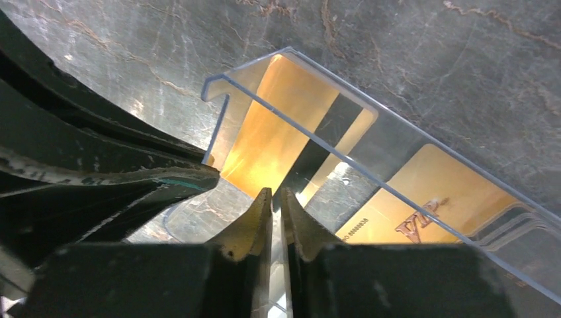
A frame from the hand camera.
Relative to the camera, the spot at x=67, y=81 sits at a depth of 85 mm.
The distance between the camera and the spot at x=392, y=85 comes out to 131 mm.
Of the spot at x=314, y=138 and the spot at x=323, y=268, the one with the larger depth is the spot at x=314, y=138.
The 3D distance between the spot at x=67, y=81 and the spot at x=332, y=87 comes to 103 mm.
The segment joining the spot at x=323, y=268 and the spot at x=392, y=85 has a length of 119 mm.
